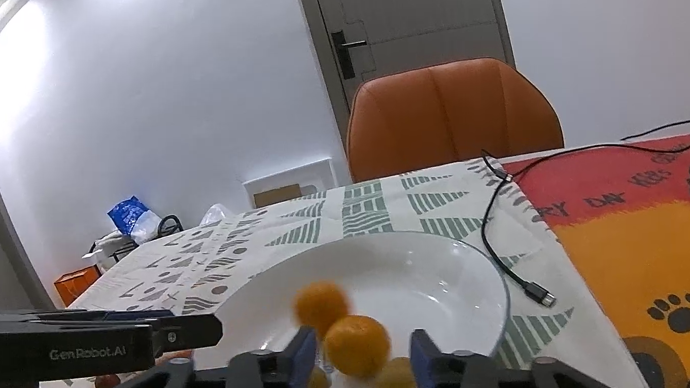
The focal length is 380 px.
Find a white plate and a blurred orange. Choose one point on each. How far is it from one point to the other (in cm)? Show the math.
White plate: pixel (442, 266), depth ≈ 26.7 cm
Blurred orange: pixel (321, 305), depth ≈ 24.7 cm
Gap across the image ≈ 8.8 cm
Depth gap = 26.7 - 24.7 = 2.0 cm
Total distance = sqrt(gap across the image^2 + depth gap^2) = sqrt(8.8^2 + 2.0^2) = 9.0 cm
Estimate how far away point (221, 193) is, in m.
1.88
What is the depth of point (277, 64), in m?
1.59
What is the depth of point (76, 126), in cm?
171.6
